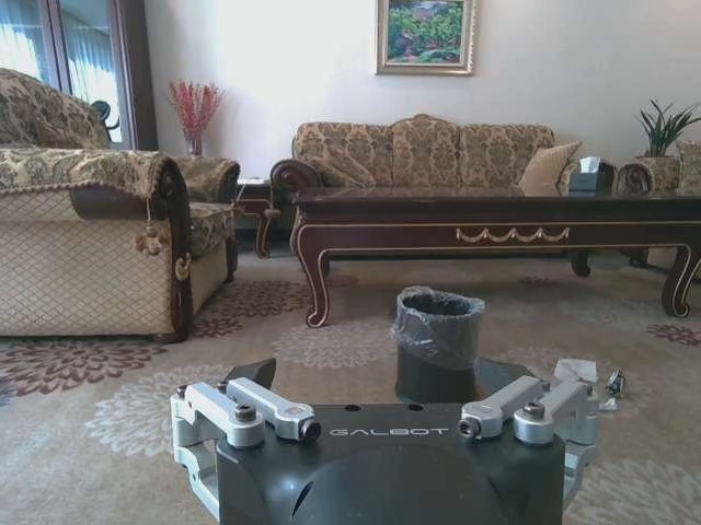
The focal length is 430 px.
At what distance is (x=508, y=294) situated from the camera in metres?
2.09

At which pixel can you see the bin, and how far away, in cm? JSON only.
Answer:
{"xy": [438, 340], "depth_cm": 105.4}

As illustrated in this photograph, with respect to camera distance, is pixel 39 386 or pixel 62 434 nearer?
pixel 62 434

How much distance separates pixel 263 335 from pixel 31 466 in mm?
803

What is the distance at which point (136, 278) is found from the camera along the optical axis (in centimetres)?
142.1

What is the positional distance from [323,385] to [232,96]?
9.498 feet

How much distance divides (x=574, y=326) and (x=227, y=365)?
1.31 meters

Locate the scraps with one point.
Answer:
(585,377)

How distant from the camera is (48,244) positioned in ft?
4.48

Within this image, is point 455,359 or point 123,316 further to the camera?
point 123,316

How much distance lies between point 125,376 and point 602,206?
176.0 cm

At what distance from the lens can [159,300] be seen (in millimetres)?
1439

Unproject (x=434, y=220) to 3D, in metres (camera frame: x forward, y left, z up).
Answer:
(1.609, -0.309, 0.179)

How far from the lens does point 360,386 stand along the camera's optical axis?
1234mm

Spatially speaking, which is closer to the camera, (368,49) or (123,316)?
(123,316)

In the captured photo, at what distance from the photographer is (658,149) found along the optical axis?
3411 millimetres

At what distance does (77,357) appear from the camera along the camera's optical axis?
1.41 meters

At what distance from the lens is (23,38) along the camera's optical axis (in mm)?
2920

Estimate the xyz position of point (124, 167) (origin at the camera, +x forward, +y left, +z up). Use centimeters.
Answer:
(123.5, 65.5, 29.0)
